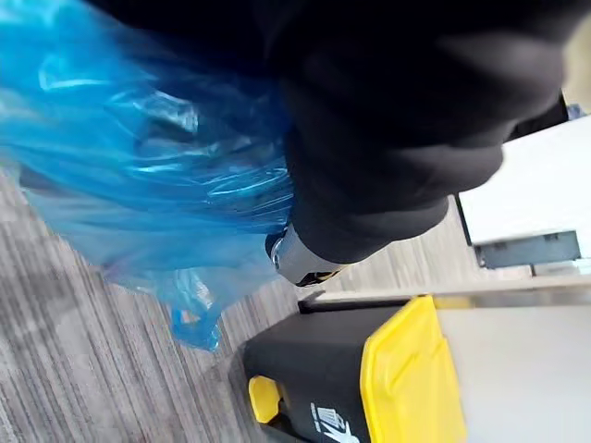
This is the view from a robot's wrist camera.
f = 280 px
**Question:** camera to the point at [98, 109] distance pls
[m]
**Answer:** I'd estimate 0.098 metres.

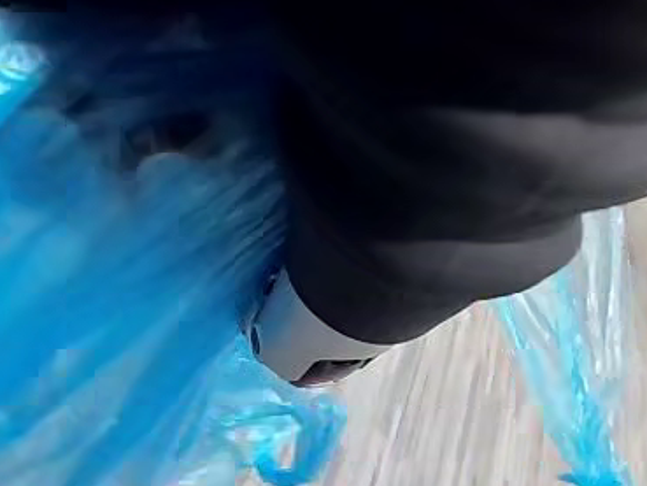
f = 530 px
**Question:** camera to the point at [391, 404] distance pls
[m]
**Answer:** I'd estimate 1.019 metres.

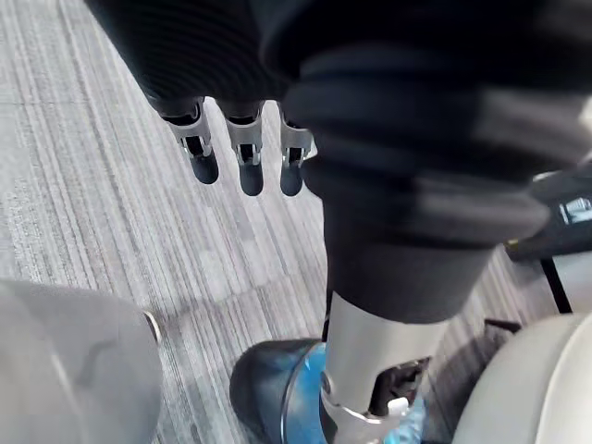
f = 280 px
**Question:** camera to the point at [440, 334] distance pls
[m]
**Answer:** I'd estimate 0.078 metres.

